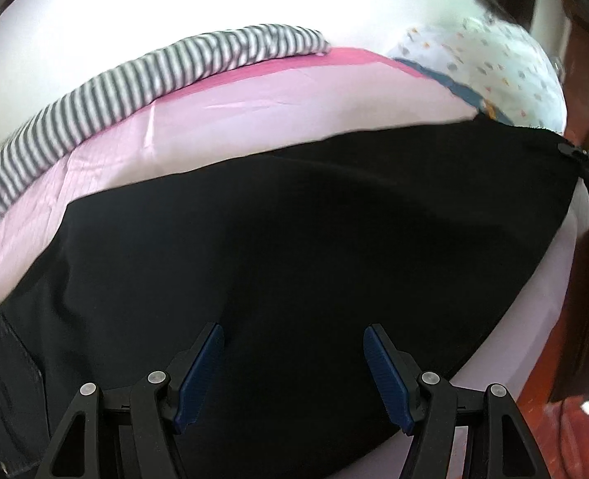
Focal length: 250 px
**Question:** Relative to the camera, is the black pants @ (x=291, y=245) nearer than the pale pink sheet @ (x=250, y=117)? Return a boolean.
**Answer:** True

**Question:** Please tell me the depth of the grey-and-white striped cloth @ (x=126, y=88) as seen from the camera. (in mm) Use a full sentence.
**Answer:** From the viewpoint of this photo, the grey-and-white striped cloth @ (x=126, y=88) is 257 millimetres away.

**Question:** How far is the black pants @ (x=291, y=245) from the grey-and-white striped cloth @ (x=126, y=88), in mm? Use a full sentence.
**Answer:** The distance of the black pants @ (x=291, y=245) from the grey-and-white striped cloth @ (x=126, y=88) is about 350 millimetres.

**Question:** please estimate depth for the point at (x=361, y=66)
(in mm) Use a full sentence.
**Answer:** Looking through the camera, the point at (x=361, y=66) is about 376 millimetres away.

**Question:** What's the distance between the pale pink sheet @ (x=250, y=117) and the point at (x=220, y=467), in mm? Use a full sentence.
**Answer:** The actual distance between the pale pink sheet @ (x=250, y=117) and the point at (x=220, y=467) is close to 288 millimetres.

